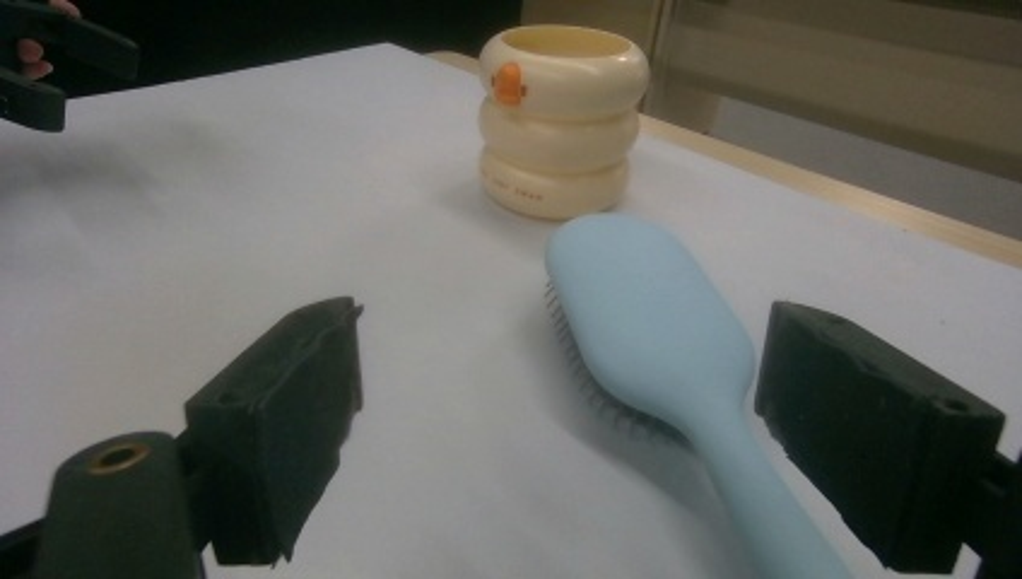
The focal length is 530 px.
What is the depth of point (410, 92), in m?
0.53
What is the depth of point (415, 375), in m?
0.23
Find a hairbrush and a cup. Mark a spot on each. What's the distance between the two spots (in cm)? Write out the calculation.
Hairbrush: pixel (659, 331), depth: about 20.0 cm
Cup: pixel (562, 73), depth: about 28.2 cm
Gap across the image: about 13.6 cm
Depth gap = 28.2 - 20.0 = 8.2 cm
Straight-line distance = sqrt(gap across the image^2 + depth gap^2) = sqrt(13.6^2 + 8.2^2) = 15.9 cm
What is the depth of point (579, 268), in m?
0.23
